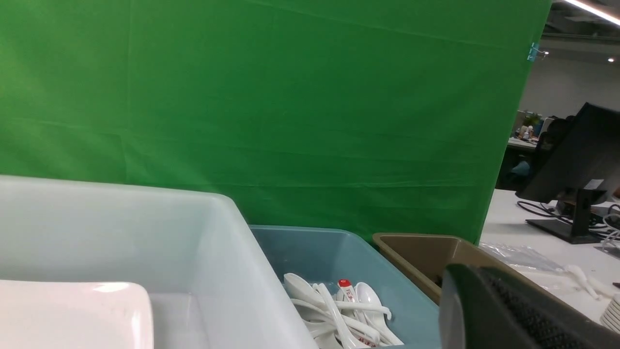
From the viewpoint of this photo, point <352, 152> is 70 cm away.
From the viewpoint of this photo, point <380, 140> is 72 cm away.
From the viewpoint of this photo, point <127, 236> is 56 cm away.
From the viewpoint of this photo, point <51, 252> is 54 cm away.
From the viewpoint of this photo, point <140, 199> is 55 cm away.
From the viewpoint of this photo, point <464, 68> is 73 cm away.
